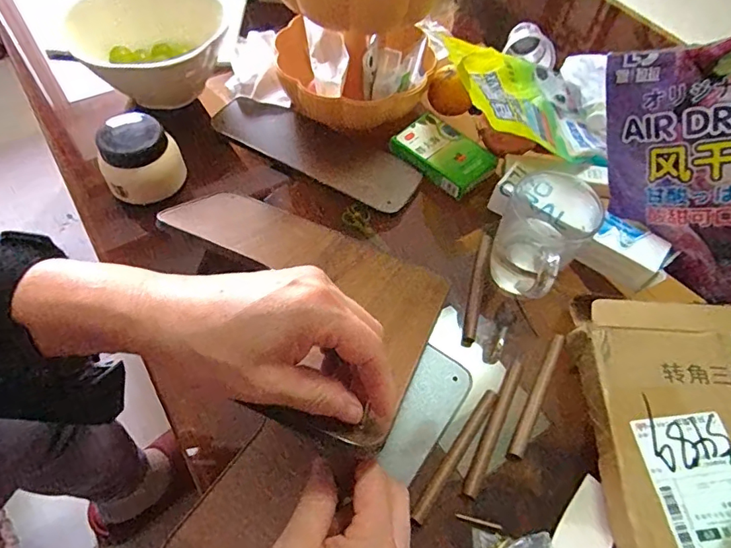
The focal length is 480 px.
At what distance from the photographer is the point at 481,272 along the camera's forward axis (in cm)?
50.0

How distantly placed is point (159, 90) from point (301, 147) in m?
0.20

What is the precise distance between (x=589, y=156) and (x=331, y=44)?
0.34 meters

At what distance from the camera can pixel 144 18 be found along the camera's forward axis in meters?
0.60

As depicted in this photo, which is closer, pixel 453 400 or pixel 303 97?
pixel 453 400

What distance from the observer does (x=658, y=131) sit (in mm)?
454

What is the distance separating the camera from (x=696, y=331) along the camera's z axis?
0.43 m

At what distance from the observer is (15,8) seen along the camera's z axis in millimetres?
927

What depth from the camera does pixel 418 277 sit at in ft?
1.58

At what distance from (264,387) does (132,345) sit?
67 mm

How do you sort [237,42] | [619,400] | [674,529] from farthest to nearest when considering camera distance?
[237,42] > [619,400] > [674,529]

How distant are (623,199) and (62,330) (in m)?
0.52

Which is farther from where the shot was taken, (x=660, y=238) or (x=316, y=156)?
(x=316, y=156)

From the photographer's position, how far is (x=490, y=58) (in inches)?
22.15

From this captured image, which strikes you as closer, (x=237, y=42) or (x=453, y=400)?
(x=453, y=400)

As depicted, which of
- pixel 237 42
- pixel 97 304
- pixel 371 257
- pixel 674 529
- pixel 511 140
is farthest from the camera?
pixel 237 42

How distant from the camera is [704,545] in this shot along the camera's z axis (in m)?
0.35

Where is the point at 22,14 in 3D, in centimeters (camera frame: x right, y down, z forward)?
(-66.1, -50.1, 92.6)

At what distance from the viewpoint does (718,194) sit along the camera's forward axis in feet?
1.48

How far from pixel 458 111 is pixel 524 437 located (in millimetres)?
418

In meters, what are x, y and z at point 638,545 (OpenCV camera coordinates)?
(0.195, 0.195, 0.344)

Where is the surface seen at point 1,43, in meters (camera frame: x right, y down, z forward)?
(-1.041, -0.661, 1.376)

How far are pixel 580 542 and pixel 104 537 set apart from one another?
0.72 metres
